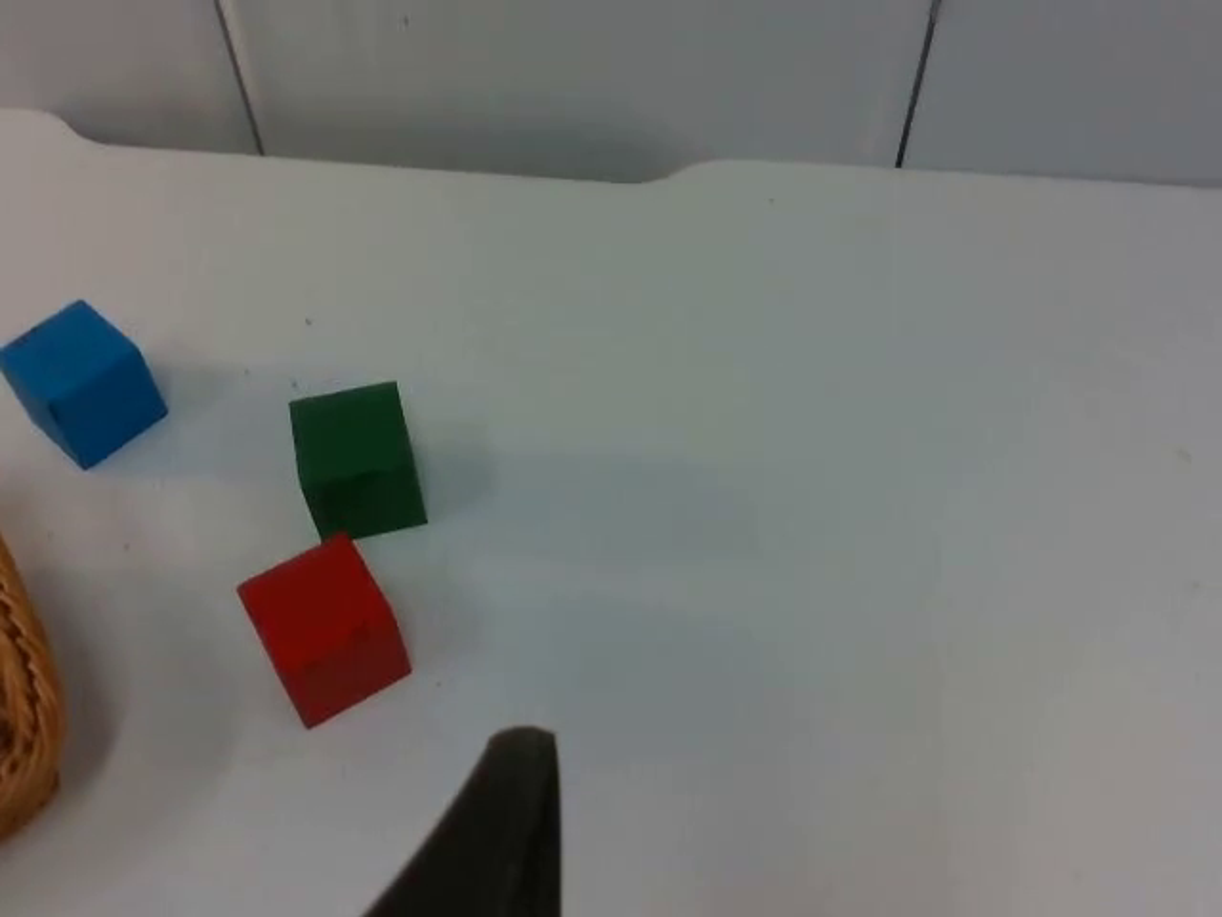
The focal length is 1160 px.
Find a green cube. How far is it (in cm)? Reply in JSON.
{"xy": [358, 476], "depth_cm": 51.3}
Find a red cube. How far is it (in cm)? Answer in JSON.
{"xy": [319, 612], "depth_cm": 46.8}
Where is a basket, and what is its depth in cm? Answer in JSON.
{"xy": [31, 702], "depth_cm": 43.2}
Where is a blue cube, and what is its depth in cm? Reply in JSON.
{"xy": [79, 377], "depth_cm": 54.3}
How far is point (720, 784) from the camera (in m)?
0.48
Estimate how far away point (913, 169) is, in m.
0.71
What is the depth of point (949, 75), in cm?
65.4
